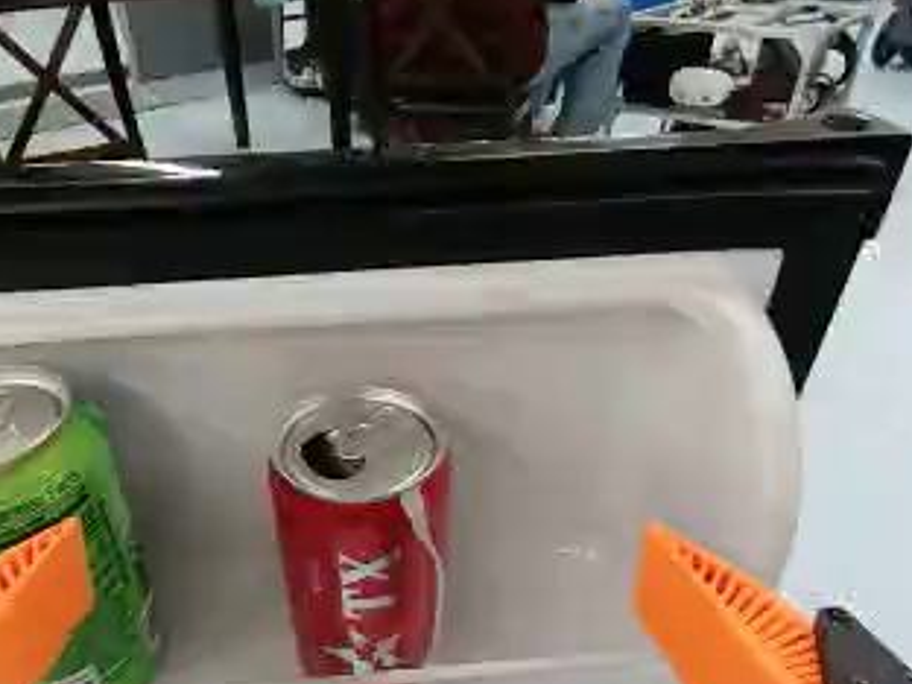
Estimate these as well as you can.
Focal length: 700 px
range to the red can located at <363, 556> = 20 centimetres
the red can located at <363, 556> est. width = 5 centimetres
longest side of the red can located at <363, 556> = 9 centimetres
